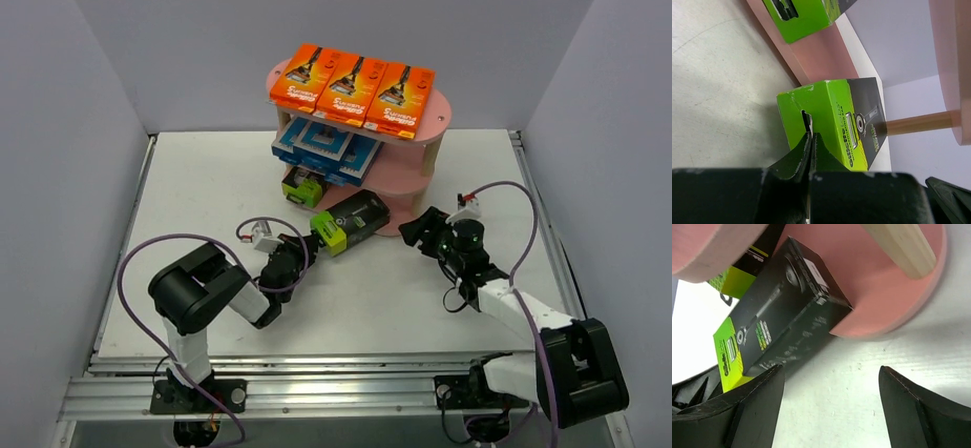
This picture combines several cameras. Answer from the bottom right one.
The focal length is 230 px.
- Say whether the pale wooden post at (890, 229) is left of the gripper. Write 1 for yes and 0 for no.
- 0
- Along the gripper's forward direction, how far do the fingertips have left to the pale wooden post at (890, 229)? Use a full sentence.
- For the fingertips to be even with the pale wooden post at (890, 229), the arm must advance 67 mm.
